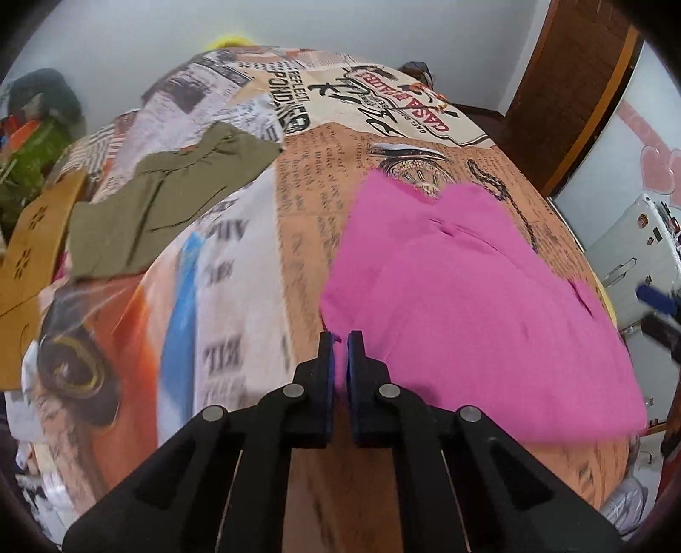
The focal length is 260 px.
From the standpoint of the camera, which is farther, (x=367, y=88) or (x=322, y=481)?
(x=367, y=88)

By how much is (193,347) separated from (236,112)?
433mm

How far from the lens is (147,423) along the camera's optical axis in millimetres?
144

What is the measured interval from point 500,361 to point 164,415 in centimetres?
19.9

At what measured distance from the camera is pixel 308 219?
20.0 centimetres

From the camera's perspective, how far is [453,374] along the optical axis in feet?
0.371

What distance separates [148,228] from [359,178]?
0.260 metres

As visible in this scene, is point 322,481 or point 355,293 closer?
point 322,481

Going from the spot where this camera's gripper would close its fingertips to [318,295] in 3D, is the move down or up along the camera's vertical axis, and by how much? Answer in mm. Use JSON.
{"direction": "up", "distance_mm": 22}

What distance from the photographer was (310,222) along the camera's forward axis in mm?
198

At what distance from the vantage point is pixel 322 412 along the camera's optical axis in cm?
6.9

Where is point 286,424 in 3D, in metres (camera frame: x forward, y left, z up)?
(0.064, 0.016, -0.043)

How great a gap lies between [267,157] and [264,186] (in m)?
0.095

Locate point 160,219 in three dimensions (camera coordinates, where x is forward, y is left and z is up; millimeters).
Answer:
(265, 228, 68)

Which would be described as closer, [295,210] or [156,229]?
[295,210]

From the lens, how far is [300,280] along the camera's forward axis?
0.164 meters

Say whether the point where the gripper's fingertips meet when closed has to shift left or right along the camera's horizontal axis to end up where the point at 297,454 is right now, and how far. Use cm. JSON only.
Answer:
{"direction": "left", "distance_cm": 2.1}

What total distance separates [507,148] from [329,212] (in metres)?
1.956

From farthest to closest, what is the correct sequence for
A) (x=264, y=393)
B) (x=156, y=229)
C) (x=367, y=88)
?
(x=367, y=88), (x=156, y=229), (x=264, y=393)

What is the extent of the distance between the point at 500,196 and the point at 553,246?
0.101 meters

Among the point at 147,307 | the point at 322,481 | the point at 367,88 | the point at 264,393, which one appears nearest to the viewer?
the point at 322,481

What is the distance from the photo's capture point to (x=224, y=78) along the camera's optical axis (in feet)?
1.248

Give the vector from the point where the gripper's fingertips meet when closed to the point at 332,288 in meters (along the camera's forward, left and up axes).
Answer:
(0.025, 0.006, 0.026)

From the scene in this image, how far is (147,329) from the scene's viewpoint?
0.596ft

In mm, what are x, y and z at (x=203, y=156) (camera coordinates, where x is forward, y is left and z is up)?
(318, 204, 173)

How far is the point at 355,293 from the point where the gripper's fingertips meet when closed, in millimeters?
31

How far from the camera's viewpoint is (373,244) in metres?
0.165
